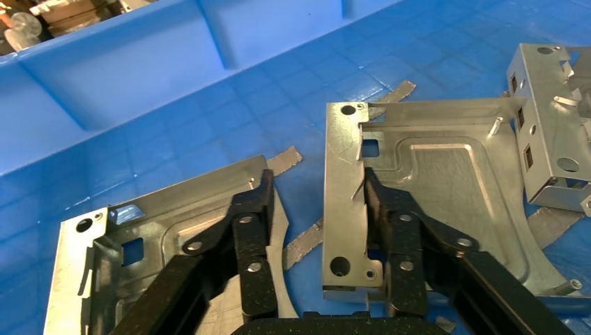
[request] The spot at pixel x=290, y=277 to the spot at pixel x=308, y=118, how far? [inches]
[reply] About 6.8 inches, straight-line.
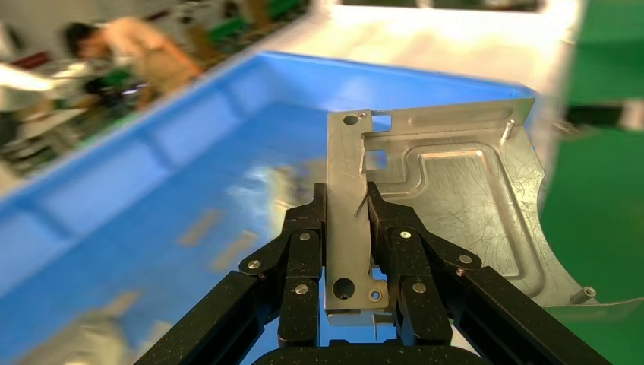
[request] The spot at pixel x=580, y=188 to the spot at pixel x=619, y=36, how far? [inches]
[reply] About 29.4 inches, straight-line.
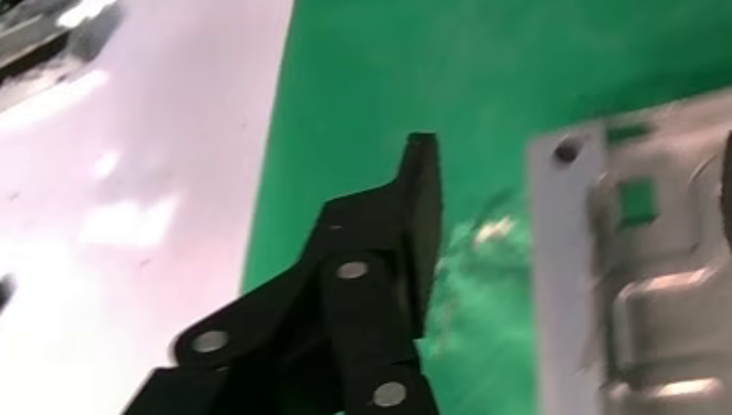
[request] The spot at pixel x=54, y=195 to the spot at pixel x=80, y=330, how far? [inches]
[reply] About 4.6 inches, straight-line.
